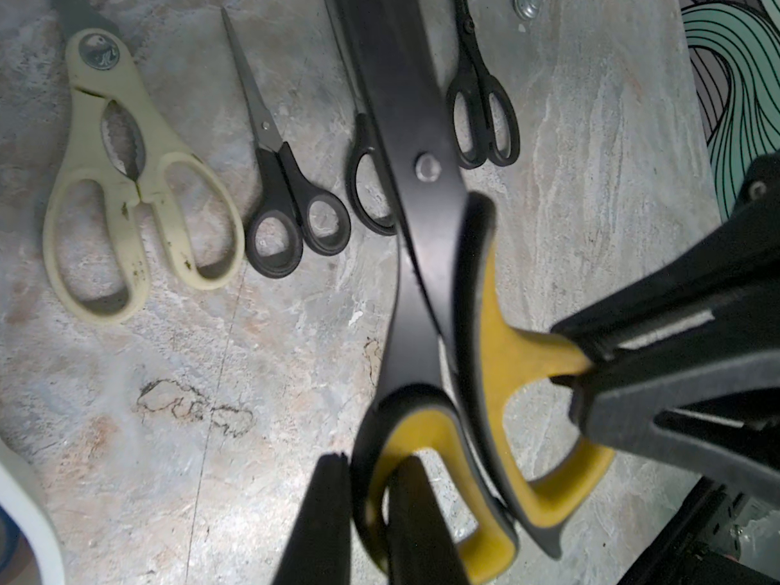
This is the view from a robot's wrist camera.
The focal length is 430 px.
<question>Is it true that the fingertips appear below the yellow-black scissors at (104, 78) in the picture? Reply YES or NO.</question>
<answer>YES</answer>
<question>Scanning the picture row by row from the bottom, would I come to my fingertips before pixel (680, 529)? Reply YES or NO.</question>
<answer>NO</answer>
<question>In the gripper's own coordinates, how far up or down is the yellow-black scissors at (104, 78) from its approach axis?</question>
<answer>2.2 inches up</answer>
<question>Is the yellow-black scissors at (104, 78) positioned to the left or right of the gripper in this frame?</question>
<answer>left</answer>
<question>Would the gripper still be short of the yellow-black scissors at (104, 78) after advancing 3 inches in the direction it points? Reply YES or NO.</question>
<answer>YES</answer>
